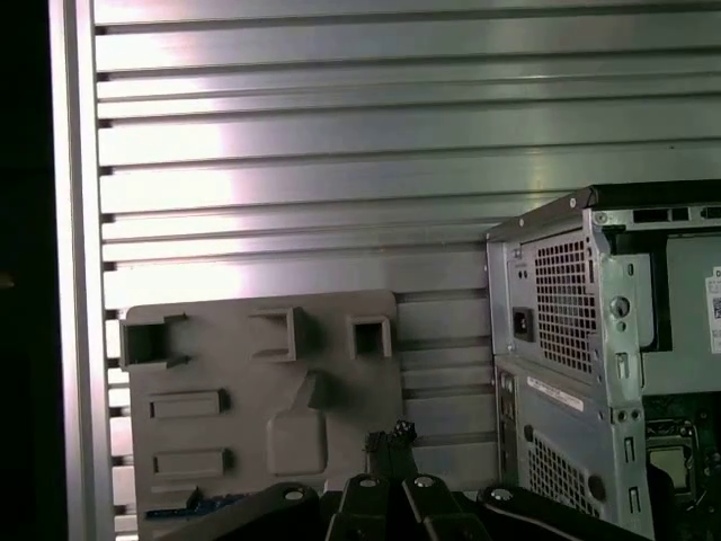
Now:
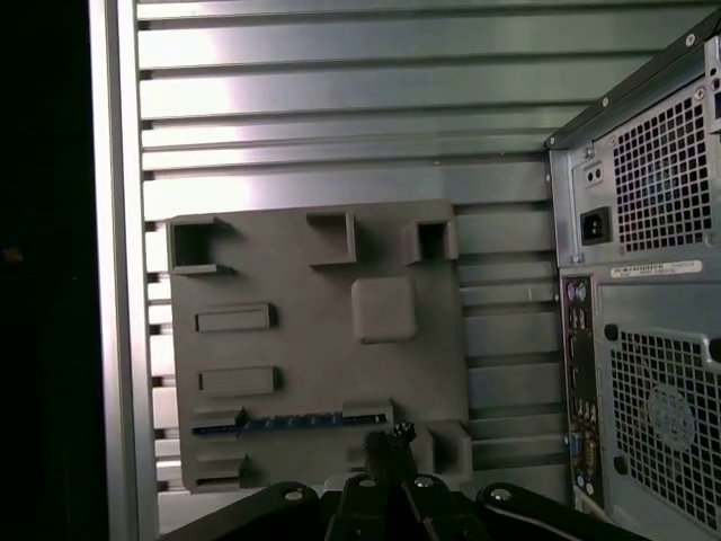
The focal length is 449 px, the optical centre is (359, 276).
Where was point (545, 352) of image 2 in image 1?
[484, 432]
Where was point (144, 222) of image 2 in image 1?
[105, 311]
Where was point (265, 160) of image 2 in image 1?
[218, 251]
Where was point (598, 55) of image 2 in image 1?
[536, 148]
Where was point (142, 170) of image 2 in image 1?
[103, 262]
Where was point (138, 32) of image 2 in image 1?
[98, 129]
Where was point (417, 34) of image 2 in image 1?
[362, 129]
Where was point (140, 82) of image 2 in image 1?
[100, 177]
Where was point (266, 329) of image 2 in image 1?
[217, 415]
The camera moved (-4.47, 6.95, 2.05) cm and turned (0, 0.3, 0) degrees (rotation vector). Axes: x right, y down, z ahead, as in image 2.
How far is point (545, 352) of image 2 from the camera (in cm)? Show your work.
Match in image 1: (484, 432)
Lens distortion: small
With the camera's turn undone = (484, 432) rotated by (0, -0.3, 0) degrees = (481, 432)
Parallax in y = 432 - 352 = 80 px
Pixels from centre = 432 - 276 = 156 px
Depth = (focal length * move down - pixels from centre * move ahead) / parallax = (449 * 6.95 - 156 * 2.05) / 80 = (3120.55 - 319.8) / 80 = 2800.75 / 80 = 35.0 cm
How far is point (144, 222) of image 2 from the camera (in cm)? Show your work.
Match in image 1: (105, 311)
Lens distortion: small
With the camera's turn undone = (105, 311) rotated by (0, -0.3, 0) degrees = (102, 311)
Parallax in y = 311 - 222 = 89 px
Pixels from centre = 311 - 276 = 35 px
Depth = (focal length * move down - pixels from centre * move ahead) / parallax = (449 * 6.95 - 35 * 2.05) / 89 = (3120.55 - 71.75) / 89 = 3048.8 / 89 = 34.3 cm
